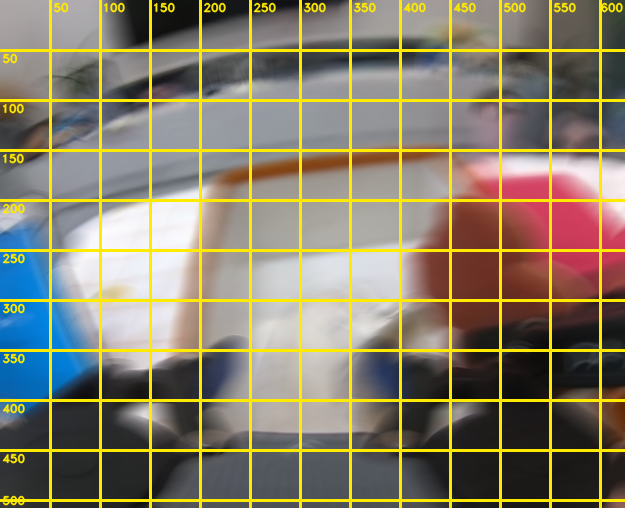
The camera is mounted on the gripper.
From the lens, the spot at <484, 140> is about 1.34 m away.
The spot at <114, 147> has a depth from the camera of 1.50 m.
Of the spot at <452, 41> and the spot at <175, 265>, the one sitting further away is the spot at <452, 41>.
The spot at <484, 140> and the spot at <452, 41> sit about 0.63 m from each other.
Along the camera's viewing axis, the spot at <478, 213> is 0.14 m out.
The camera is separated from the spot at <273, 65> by 1.54 m.
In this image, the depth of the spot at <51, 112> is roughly 1.49 m.
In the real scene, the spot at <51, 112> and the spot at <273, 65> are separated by 1.46 m, point to point.
